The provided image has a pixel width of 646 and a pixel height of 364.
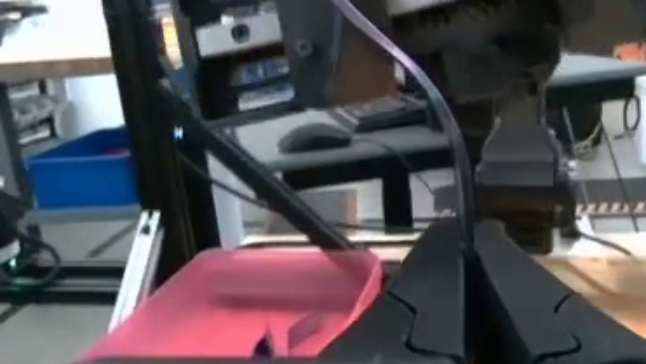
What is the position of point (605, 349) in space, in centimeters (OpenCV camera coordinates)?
(3.0, 1.8, 5.7)

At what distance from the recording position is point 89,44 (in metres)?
2.282

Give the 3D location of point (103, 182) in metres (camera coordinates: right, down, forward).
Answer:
(-0.840, -0.005, 2.344)

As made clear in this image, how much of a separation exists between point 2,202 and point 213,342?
0.324m

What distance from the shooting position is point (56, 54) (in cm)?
217.3

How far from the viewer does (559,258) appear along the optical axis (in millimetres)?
508

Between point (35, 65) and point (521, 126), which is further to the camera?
point (35, 65)

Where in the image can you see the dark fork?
(465, 180)

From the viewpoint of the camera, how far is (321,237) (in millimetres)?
561

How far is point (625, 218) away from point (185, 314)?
258.1 centimetres

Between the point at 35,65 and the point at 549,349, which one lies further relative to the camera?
the point at 35,65

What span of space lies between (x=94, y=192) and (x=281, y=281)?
1.969m

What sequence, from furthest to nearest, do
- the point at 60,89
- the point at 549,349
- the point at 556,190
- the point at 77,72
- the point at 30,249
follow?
the point at 60,89 > the point at 77,72 > the point at 30,249 > the point at 556,190 > the point at 549,349

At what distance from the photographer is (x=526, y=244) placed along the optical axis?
51.7cm

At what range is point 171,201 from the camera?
0.593m

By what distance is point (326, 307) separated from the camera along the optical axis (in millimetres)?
570

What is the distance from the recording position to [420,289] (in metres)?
0.075

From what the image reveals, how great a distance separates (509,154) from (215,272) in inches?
12.38
